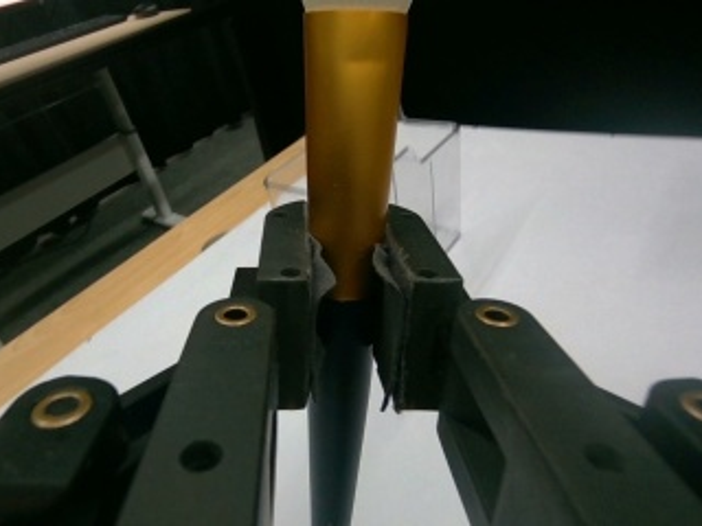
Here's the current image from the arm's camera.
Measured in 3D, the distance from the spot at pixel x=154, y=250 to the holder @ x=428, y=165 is 292 millimeters.
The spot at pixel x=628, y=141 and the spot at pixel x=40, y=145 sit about 1731 millimeters from each other.
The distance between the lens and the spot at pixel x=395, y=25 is 80 millimeters.
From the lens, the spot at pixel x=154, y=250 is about 453 millimeters away.
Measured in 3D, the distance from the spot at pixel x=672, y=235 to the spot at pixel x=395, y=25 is 326 millimeters.
